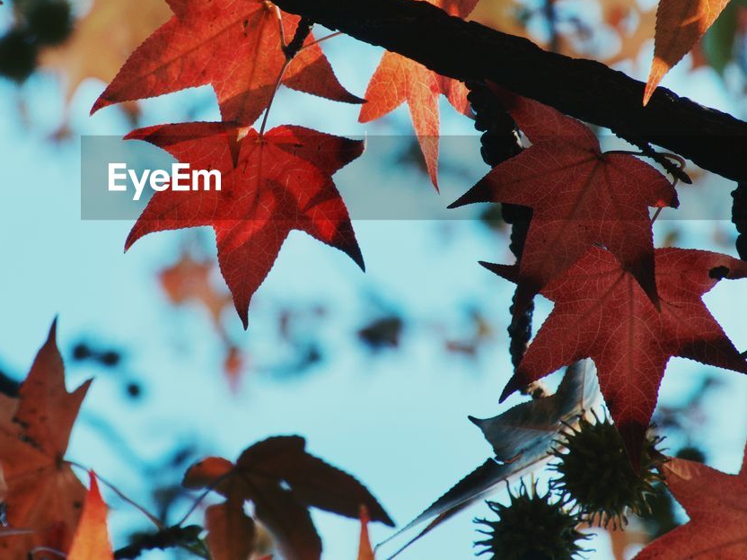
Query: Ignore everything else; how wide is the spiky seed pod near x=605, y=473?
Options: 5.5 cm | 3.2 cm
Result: 3.2 cm
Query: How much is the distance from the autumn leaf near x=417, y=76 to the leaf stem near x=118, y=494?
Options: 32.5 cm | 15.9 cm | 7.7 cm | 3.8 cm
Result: 15.9 cm
